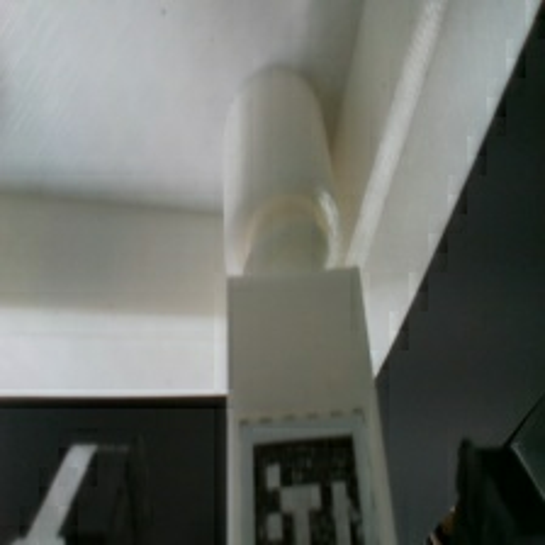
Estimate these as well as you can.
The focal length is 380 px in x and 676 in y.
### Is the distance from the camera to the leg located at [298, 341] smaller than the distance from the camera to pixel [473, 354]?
yes

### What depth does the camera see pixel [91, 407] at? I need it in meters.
0.185 meters

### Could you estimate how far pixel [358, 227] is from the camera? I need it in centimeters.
10.8 centimeters

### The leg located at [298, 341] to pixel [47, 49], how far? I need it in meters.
0.081 meters

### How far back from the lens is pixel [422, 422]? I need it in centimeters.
23.2 centimeters

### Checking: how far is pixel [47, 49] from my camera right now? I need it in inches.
4.1 inches

